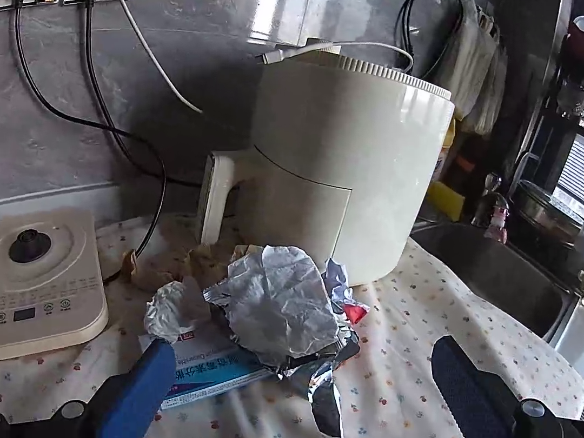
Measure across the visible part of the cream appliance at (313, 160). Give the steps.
Physical size ≈ 20.4 cm
Edges: (252, 143), (425, 191)
Size in the image = √((425 − 252)² + (191 − 143)²) = 180 px
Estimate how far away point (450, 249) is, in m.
0.725
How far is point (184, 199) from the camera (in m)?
0.467
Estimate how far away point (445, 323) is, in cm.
38.2
